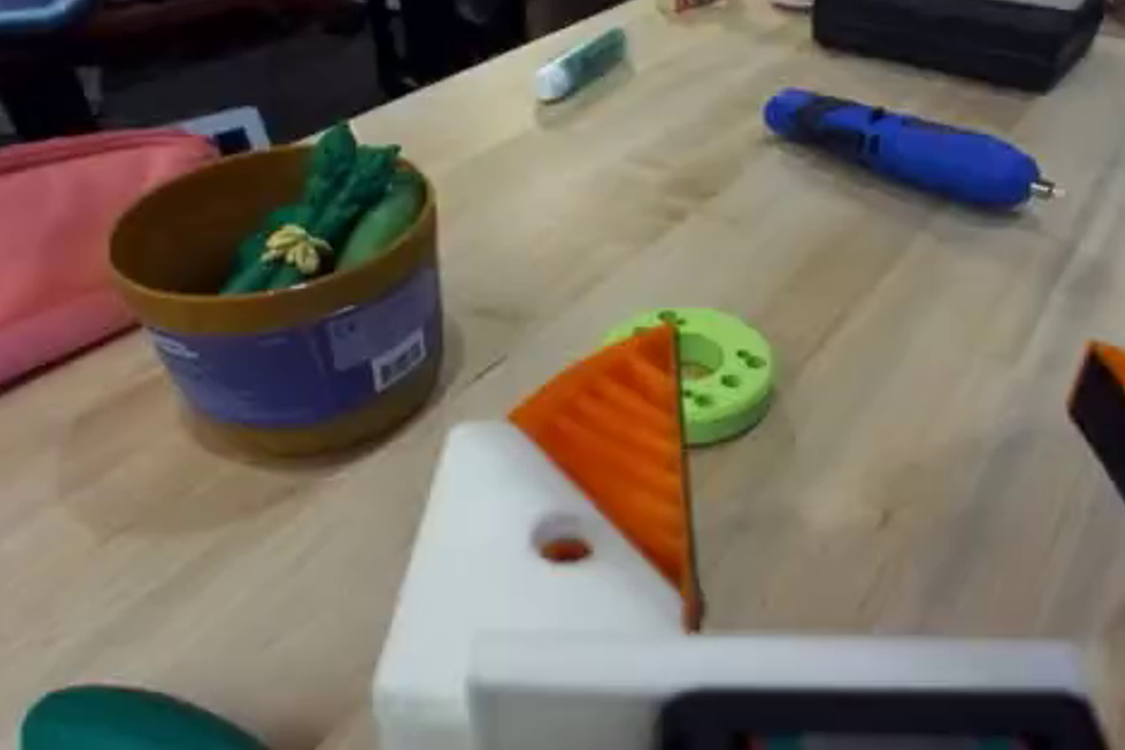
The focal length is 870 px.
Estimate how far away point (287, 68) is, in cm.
324.5
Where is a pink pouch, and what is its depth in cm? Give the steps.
Position in the image: (10, 246)
Edges: (41, 144), (73, 350)
Size in pixels = sqrt((73 - 41)^2 + (350 - 144)^2) = 208 px
Real size ≈ 11.0 cm
Distance from the camera = focal length * real size / size in pixels = 870 * 11.0 / 208 = 46.0 cm
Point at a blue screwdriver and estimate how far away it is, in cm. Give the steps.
Position in the image: (897, 145)
Edges: (763, 109), (1042, 189)
Size in pixels = sqrt((1042 - 763)^2 + (189 - 109)^2) = 290 px
Real size ≈ 21.2 cm
Distance from the camera = focal length * real size / size in pixels = 870 * 21.2 / 290 = 63.6 cm
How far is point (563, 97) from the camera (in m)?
0.75
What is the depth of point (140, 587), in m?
0.35
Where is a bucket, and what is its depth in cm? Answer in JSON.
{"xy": [284, 296], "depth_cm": 33.8}
